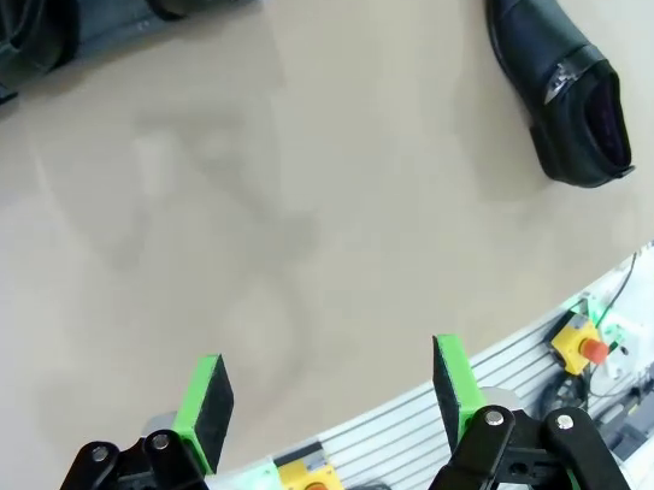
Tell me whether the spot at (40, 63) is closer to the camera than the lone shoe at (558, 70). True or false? true
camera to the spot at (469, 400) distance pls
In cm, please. about 10.9 centimetres
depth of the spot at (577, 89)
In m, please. about 0.344 metres
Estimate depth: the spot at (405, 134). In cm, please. about 38.9 centimetres
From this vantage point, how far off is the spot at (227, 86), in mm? about 337 millimetres
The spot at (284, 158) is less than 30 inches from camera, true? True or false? true
